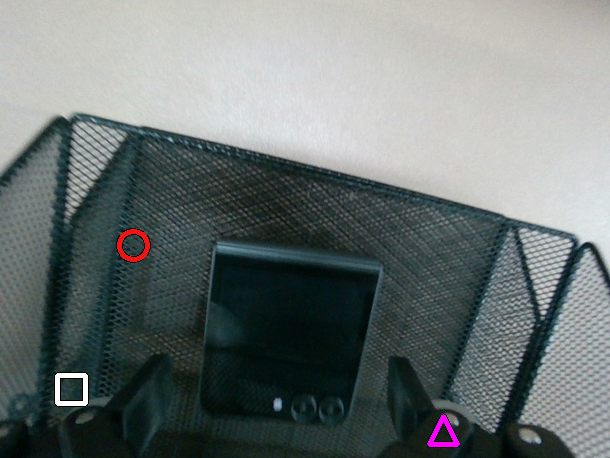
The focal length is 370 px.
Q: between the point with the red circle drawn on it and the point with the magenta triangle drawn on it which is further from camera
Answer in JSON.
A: {"result": "point with the red circle drawn on it"}
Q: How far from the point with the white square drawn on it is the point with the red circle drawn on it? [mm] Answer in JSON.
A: {"result_mm": 87}
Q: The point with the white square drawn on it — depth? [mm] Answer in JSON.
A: {"result_mm": 204}
